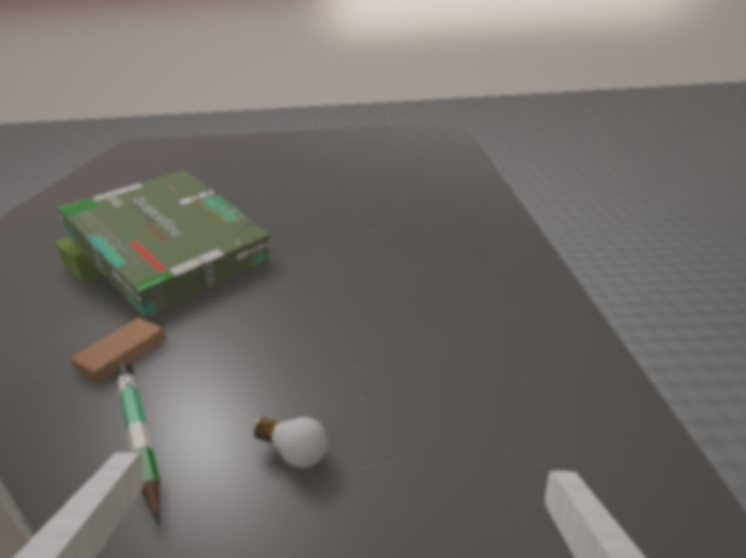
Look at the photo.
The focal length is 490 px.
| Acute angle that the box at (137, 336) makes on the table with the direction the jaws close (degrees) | 58 |
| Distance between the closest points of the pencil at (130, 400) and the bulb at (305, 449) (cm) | 4.8 |
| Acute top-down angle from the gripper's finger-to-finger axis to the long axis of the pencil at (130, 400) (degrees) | 60 |
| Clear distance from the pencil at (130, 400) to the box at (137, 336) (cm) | 0.6 |
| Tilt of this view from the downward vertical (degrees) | 60 |
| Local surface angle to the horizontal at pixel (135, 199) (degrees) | 15 |
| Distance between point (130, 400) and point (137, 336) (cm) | 6.5 |
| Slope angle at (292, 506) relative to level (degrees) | 0 |
